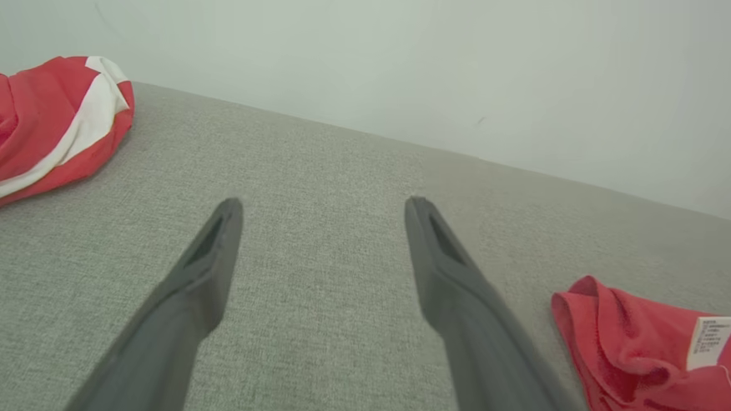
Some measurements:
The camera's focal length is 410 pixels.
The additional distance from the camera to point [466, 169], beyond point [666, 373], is 22.8 cm.
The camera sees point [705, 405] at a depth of 22.4 cm.
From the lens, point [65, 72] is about 27.8 cm away.
